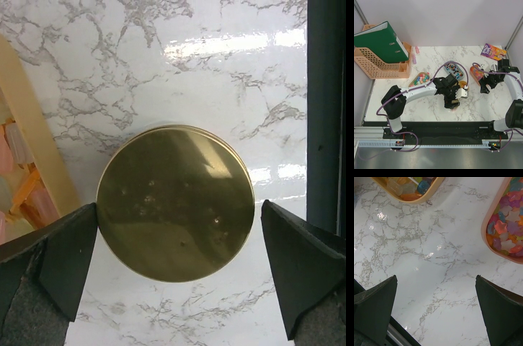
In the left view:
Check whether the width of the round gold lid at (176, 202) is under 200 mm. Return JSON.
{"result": true}
